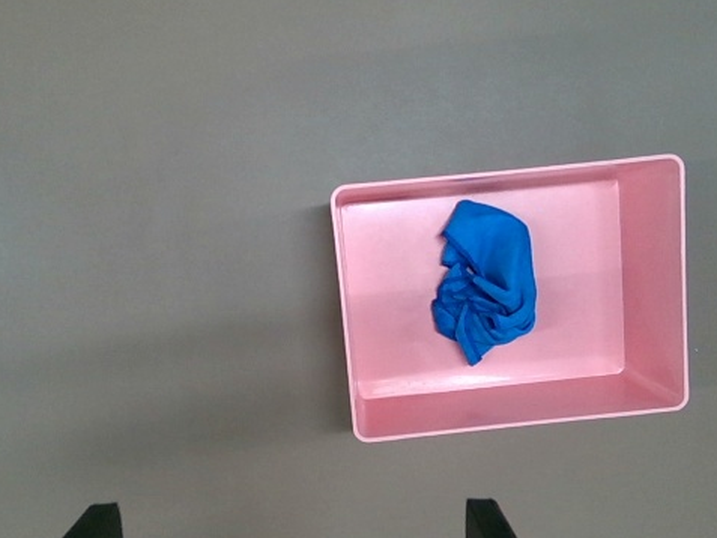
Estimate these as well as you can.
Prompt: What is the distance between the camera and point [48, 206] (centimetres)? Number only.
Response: 60.8

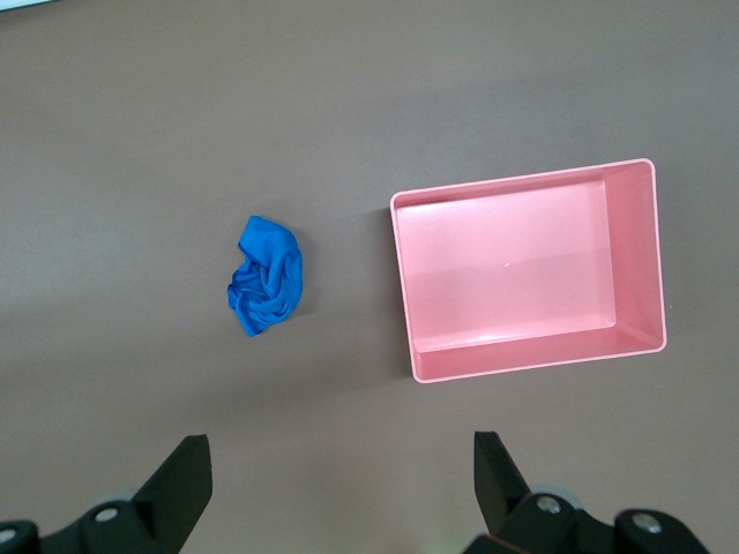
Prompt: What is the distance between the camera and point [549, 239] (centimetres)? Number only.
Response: 63.5

